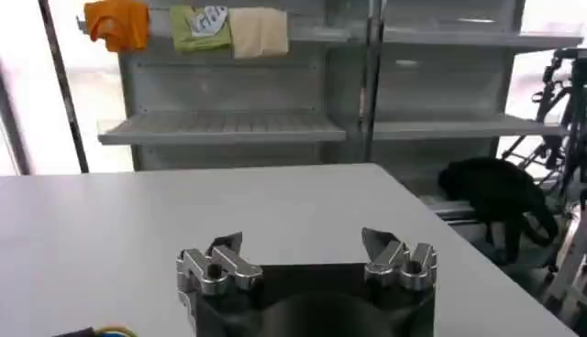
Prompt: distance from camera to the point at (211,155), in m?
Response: About 1.503 m.

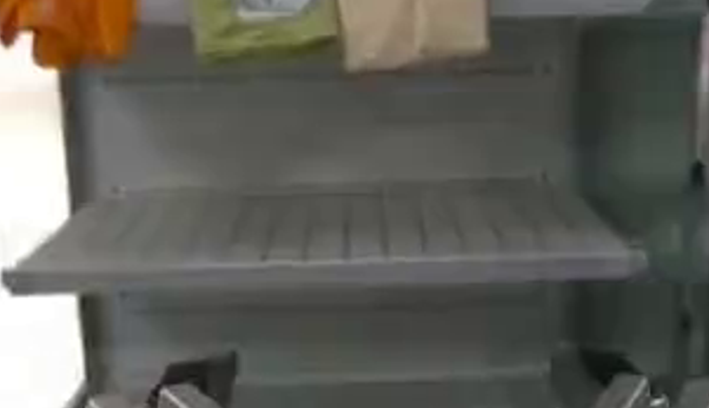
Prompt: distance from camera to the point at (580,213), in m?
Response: About 1.269 m.

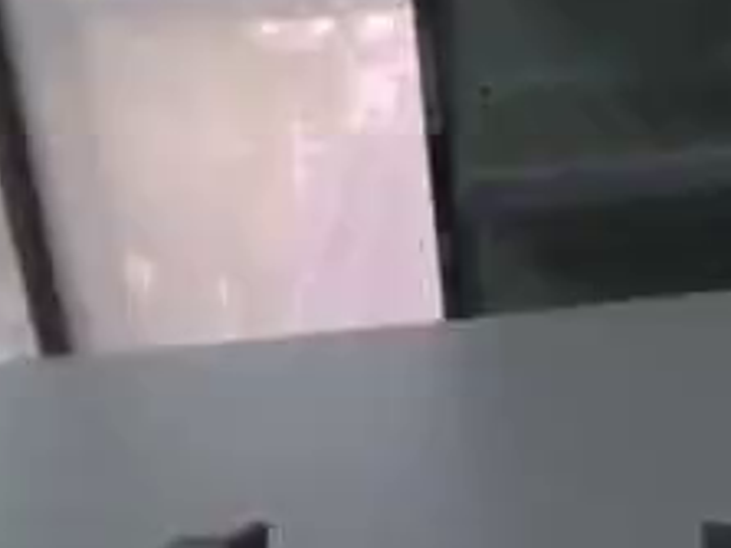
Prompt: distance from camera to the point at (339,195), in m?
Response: About 1.764 m.

